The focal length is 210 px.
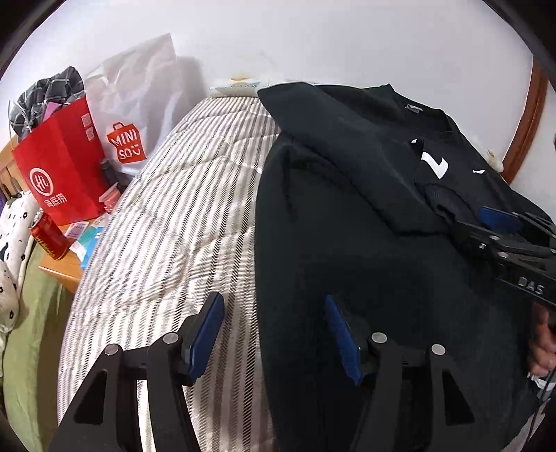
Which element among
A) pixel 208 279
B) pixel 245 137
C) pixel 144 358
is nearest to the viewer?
pixel 144 358

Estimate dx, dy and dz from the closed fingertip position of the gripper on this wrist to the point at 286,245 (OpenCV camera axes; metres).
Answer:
(0.007, -0.032, 0.000)

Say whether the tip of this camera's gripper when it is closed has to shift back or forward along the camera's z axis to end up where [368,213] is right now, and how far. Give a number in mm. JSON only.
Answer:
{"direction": "forward", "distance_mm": 27}

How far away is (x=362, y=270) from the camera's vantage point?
0.411 ft

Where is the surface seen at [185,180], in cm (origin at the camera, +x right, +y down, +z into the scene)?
(-8.7, -5.8, 18.9)

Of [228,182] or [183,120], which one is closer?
[228,182]

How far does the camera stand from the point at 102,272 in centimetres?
12.4

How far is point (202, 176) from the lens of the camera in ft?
0.64

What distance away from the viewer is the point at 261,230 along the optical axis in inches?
5.42

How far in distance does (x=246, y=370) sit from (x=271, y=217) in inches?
3.79

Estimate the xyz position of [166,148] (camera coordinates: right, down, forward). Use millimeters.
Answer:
(-136, -117, 228)

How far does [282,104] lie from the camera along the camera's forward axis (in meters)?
0.22

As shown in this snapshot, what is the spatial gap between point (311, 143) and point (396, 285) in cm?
14.5

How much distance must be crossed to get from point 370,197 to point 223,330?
14.5 centimetres

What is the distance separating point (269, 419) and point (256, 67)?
0.52 metres

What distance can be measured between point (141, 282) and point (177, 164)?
0.14 m

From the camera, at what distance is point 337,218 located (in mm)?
153

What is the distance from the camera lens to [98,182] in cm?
33.6

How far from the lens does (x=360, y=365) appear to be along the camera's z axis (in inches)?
2.46

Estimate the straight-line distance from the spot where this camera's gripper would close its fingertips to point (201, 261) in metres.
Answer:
0.06

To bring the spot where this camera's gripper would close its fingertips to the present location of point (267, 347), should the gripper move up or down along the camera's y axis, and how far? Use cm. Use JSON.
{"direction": "down", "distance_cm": 1.9}

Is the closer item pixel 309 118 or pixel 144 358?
pixel 144 358

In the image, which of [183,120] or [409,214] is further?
[183,120]

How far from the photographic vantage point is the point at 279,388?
84 mm

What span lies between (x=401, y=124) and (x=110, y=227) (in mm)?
457

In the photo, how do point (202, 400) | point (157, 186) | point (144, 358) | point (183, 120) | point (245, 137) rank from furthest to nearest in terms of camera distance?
point (183, 120) → point (245, 137) → point (157, 186) → point (202, 400) → point (144, 358)

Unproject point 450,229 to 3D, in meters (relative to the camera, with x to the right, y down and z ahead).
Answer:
(0.158, -0.010, 0.145)
